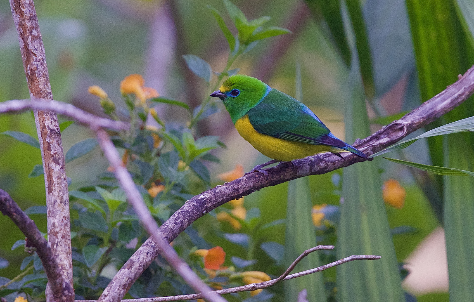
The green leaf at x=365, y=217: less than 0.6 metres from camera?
yes
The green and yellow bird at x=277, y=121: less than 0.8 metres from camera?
yes
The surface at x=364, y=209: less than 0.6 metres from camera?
yes
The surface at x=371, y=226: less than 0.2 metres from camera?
no
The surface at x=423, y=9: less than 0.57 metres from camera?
yes
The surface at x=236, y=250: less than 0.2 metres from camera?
no
